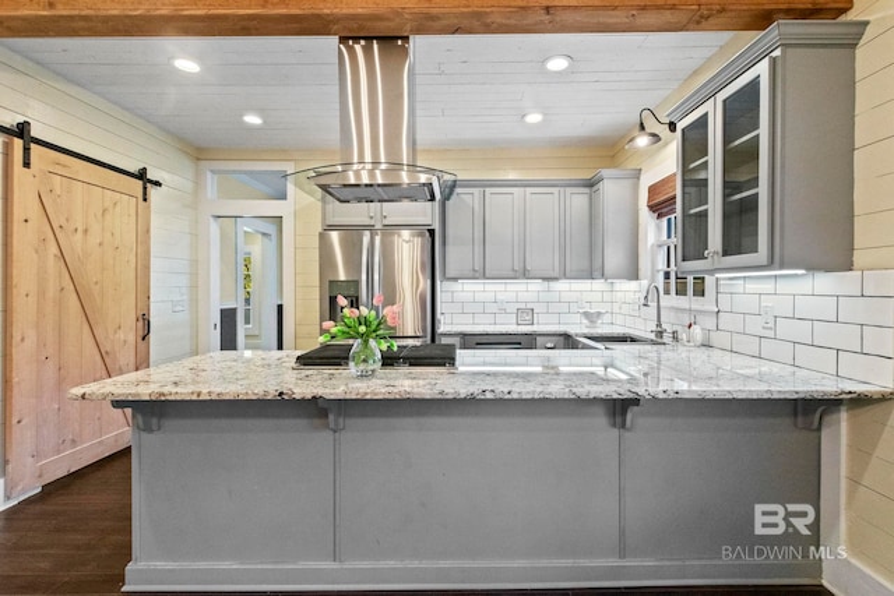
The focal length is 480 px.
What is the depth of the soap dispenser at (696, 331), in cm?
299.0
